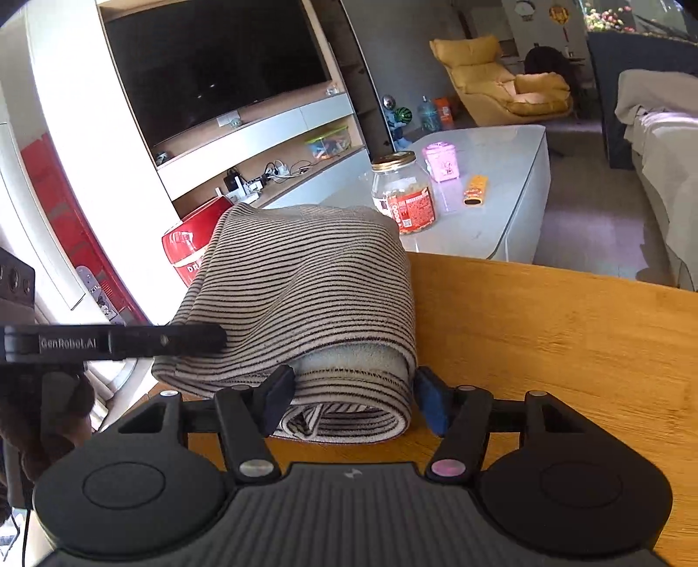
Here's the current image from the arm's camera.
Could you estimate how far pixel (293, 371) is from the camera?
A: 6.8 centimetres
B: 13.4 centimetres
C: 9.6 centimetres
D: 4.9 centimetres
B
From this vantage point, how far off is pixel (211, 303)?
A: 19.5 centimetres
B: 9.9 centimetres
A
Estimate depth: pixel (124, 109).
A: 628.8 centimetres
B: 361.9 centimetres
C: 119.9 centimetres
D: 208.3 centimetres
C
please estimate depth for pixel (407, 156)
A: 91.8 centimetres
B: 55.0 centimetres
C: 153.3 centimetres
B
How far would I have to move to get from pixel (407, 156) to pixel (374, 113) in a straight line?
A: 266.3 centimetres
B: 498.2 centimetres
C: 931.9 centimetres
D: 1743.3 centimetres
A
Find the distance between pixel (277, 37) and pixel (211, 303).
A: 262.1 centimetres
B: 151.6 centimetres
A
